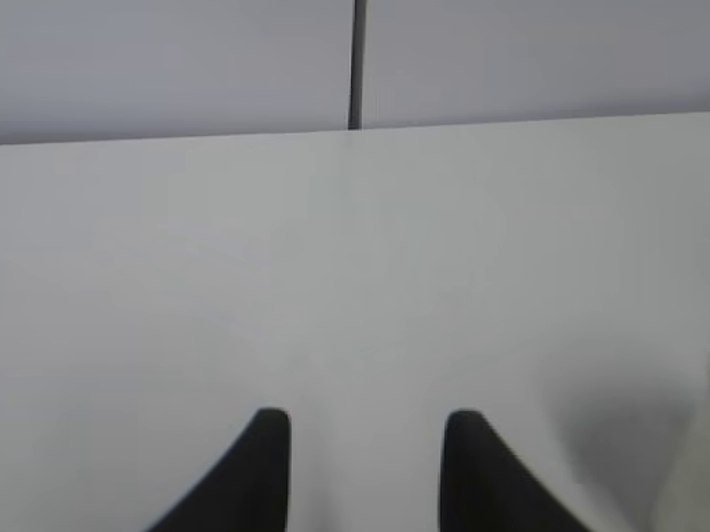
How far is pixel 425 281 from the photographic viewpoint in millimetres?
346

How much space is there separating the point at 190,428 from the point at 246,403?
24 millimetres

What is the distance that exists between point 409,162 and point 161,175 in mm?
156

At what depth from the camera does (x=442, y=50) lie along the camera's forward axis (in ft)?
1.483

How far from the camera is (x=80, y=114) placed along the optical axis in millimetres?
444

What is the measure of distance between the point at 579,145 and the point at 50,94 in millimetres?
352

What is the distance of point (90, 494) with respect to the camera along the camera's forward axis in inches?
9.51

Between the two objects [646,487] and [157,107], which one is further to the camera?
[157,107]

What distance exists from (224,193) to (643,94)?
1.054ft

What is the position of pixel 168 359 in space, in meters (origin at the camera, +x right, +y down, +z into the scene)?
(-0.081, 0.041, 0.294)

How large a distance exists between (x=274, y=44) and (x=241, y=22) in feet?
0.080

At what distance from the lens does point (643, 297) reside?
343 millimetres

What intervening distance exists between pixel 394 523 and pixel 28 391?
156 mm

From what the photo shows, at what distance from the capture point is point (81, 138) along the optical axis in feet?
1.491

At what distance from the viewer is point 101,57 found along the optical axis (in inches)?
16.62

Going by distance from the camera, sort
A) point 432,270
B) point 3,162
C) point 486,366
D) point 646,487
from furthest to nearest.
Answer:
point 3,162 → point 432,270 → point 486,366 → point 646,487

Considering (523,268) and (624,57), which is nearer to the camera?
(523,268)

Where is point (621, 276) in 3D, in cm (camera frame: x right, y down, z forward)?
(14.0, 0.6, 35.6)

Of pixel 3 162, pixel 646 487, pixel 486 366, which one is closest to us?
pixel 646 487

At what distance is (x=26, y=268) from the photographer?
338mm

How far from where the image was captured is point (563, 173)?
43.9 centimetres

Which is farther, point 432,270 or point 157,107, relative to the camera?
point 157,107

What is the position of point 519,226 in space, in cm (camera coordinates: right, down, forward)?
(9.5, -2.3, 39.0)
